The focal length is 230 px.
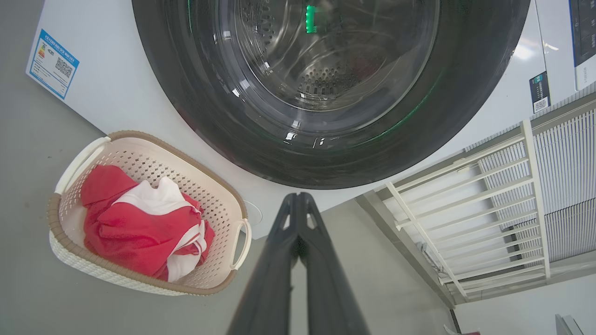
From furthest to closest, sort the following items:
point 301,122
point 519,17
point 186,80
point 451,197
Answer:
point 451,197 → point 301,122 → point 186,80 → point 519,17

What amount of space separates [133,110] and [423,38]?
482 millimetres

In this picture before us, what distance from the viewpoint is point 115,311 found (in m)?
0.36

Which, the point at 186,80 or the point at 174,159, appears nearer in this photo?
the point at 186,80

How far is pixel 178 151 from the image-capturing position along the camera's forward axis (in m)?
0.44

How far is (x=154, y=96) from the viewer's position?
1.256ft

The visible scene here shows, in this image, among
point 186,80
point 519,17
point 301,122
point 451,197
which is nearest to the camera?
point 519,17

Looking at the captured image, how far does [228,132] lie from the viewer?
14.77 inches

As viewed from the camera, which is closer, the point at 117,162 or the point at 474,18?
the point at 474,18

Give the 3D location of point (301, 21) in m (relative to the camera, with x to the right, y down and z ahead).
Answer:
(0.005, -0.213, 0.340)

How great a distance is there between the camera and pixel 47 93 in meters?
0.42

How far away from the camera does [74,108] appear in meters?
0.41

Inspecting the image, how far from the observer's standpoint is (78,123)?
1.455 feet

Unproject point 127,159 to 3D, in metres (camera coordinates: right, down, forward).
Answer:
(-0.312, -0.006, 0.410)

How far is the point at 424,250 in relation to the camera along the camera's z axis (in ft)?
5.83

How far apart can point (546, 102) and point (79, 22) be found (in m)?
0.73

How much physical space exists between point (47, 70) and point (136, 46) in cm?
19.8

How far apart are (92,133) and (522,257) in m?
2.68

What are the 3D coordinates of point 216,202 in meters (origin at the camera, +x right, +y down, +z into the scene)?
(-0.176, 0.086, 0.492)

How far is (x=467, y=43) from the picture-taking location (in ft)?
0.90

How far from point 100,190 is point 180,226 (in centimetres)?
14.0

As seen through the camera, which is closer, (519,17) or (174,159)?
(519,17)

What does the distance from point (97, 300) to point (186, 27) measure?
1.429 ft
